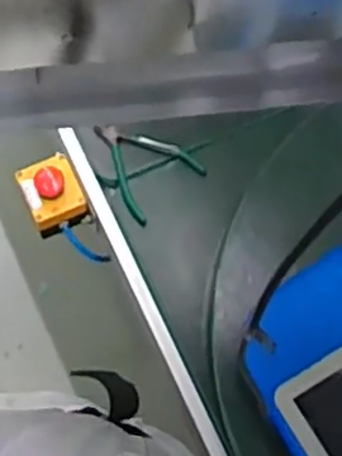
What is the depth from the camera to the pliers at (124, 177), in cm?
100.5
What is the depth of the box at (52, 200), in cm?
104.2
